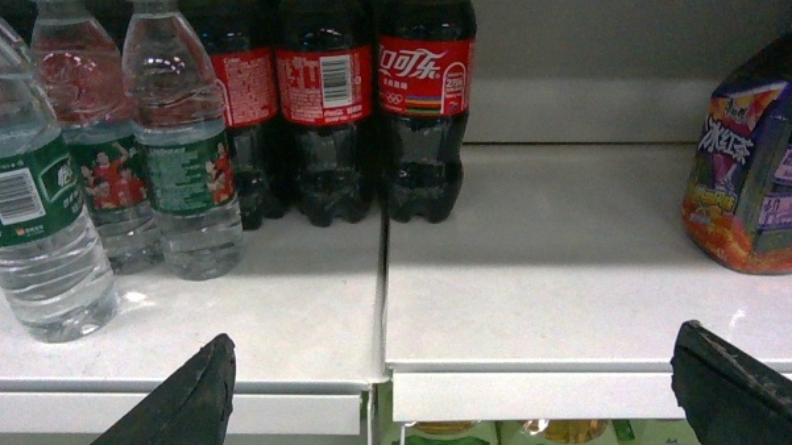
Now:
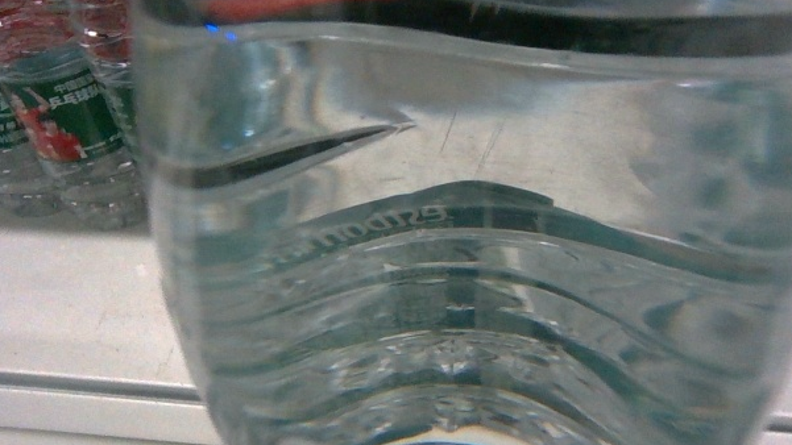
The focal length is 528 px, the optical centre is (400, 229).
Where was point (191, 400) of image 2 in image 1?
[109, 390]
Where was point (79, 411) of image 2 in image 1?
[7, 410]
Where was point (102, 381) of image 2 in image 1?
[30, 380]
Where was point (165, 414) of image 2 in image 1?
[85, 404]
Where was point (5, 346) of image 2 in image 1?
out of view
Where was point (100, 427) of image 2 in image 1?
[25, 425]
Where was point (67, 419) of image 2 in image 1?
out of view
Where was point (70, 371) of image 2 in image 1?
[1, 375]
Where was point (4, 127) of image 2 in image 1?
out of view
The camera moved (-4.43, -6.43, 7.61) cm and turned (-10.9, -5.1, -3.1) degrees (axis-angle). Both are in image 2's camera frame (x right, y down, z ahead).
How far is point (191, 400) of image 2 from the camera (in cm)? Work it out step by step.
Same point in image 1: (109, 390)
Lens distortion: small
Without the rotation = (109, 390) rotated by (10.9, 5.1, 3.1) degrees = (171, 267)
Parallax in y = 267 - 400 = -133 px
Pixels from centre = 267 - 229 = 38 px
Depth = (focal length * move down - pixels from centre * move ahead) / parallax = (528 * (-6.43) - 38 * 7.61) / (-133) = (-3395.04 - 289.18) / (-133) = -3684.22 / (-133) = 27.7 cm
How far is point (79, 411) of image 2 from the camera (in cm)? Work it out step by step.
Same point in image 1: (7, 410)
Lens distortion: small
Without the rotation = (7, 410) rotated by (10.9, 5.1, 3.1) degrees = (84, 278)
Parallax in y = 278 - 411 = -133 px
Pixels from centre = 278 - 229 = 49 px
Depth = (focal length * move down - pixels from centre * move ahead) / parallax = (528 * (-6.43) - 49 * 7.61) / (-133) = (-3395.04 - 372.89) / (-133) = -3767.93 / (-133) = 28.3 cm
